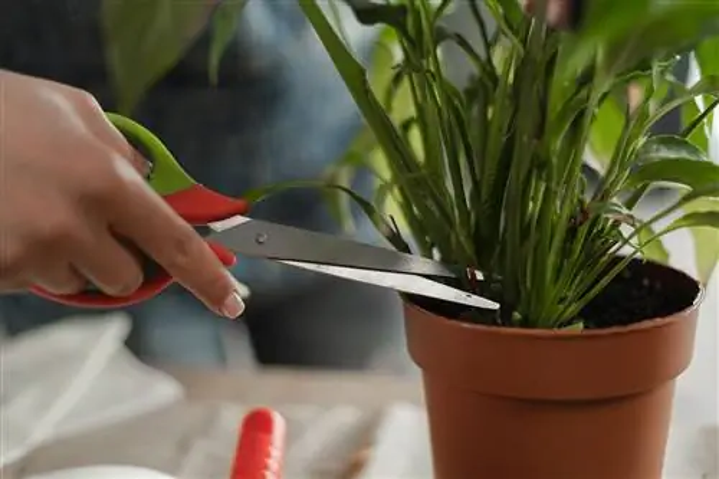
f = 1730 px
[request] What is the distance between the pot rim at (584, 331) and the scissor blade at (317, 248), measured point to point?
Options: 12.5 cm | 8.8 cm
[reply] 12.5 cm
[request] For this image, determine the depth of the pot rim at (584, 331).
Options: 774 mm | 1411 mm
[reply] 774 mm
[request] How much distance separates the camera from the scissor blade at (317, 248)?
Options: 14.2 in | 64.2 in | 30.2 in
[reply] 30.2 in
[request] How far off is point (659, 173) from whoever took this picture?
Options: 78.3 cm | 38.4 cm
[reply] 78.3 cm
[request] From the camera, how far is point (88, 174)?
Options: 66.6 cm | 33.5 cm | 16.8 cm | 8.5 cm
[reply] 66.6 cm
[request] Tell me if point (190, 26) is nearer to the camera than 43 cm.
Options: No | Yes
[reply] No
